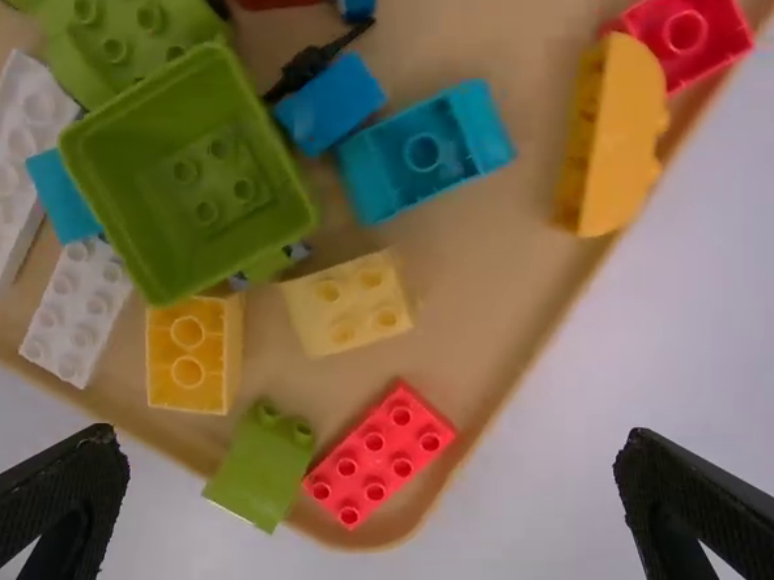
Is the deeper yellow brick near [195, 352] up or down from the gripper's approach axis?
down
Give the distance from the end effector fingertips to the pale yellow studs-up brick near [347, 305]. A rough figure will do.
0.10 m
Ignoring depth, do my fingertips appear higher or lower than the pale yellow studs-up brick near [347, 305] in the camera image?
lower
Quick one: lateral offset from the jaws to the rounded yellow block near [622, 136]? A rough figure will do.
0.08 m to the right
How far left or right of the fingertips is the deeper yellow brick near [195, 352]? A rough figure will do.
0.07 m to the left
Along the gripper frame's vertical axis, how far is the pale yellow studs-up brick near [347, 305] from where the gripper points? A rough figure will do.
0.02 m down
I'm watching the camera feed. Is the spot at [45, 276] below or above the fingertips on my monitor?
above
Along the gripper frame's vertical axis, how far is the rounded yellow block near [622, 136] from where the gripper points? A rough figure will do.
0.04 m up
